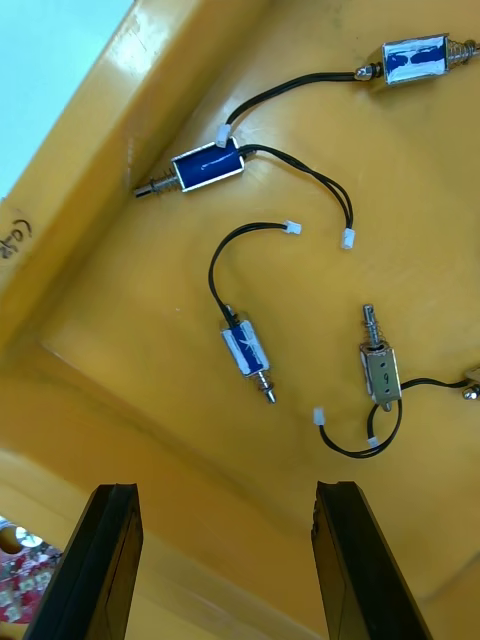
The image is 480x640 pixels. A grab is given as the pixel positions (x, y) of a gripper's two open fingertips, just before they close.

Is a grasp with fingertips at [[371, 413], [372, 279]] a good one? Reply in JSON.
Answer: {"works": true}

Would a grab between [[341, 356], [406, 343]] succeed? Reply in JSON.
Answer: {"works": true}

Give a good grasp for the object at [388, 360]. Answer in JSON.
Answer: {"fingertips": [[338, 358], [407, 340]]}

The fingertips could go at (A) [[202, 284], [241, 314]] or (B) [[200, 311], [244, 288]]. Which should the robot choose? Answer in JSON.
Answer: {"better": "B", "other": "too_narrow"}

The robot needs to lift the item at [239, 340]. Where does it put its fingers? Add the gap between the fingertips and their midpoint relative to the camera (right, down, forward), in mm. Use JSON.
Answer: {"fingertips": [[198, 331], [264, 300]], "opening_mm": 38, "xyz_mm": [0, 3, 201]}

